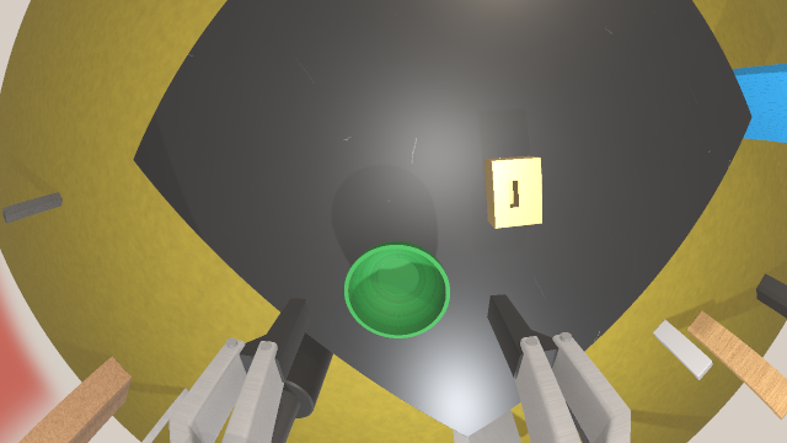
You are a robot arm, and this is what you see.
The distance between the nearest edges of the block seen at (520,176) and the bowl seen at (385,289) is 6 centimeters.
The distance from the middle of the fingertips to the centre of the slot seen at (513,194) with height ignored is 11 centimeters.
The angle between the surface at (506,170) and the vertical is 90 degrees.
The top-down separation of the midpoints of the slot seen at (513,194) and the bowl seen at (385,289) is 15 centimeters.
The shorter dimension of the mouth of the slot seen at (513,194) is 1 centimeter.
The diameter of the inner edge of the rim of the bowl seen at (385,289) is 10 centimeters.
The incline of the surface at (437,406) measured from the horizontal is 0 degrees.
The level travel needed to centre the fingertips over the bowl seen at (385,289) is 7 centimeters.
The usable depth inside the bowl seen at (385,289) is 4 centimeters.
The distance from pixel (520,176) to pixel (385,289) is 19 centimeters.
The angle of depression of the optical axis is 75 degrees.
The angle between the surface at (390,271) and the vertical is 90 degrees.
